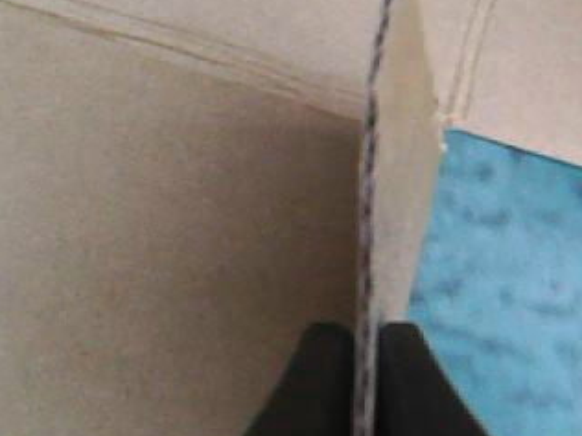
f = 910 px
In terms of distance to the camera, which is greater: point (x=301, y=105) or point (x=441, y=394)? -> Point (x=301, y=105) is the more distant one.
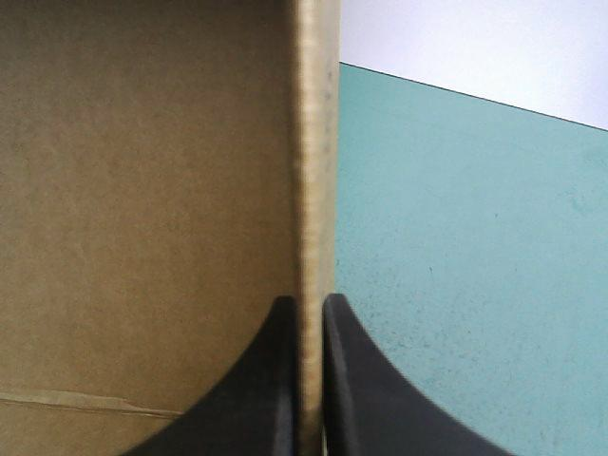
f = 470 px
In terms of distance to the camera, which is greater: point (x=381, y=133) or point (x=254, y=391)? -> Point (x=381, y=133) is the more distant one.
